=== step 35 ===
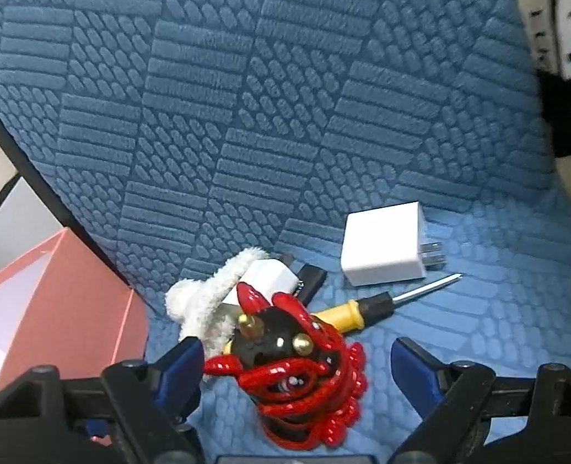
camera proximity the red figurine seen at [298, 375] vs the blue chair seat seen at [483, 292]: the red figurine
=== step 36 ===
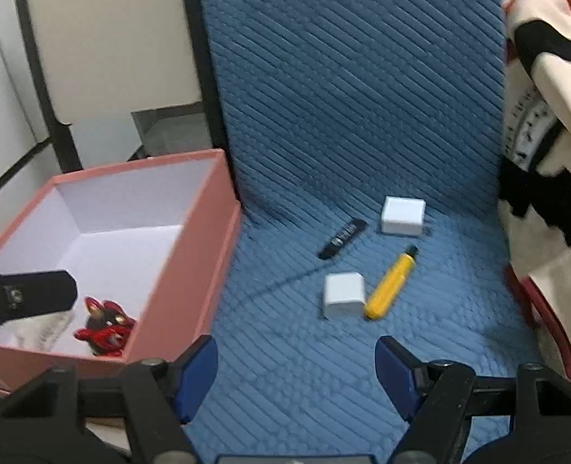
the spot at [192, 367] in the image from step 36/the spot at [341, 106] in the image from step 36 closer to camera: the spot at [192, 367] in the image from step 36
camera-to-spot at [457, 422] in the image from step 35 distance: 66 millimeters
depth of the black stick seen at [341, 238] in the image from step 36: 497 millimeters
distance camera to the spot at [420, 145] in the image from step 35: 236 millimeters
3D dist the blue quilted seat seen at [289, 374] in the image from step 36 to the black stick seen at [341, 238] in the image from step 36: 192 millimeters
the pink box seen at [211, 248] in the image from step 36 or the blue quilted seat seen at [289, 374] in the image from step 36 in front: the blue quilted seat
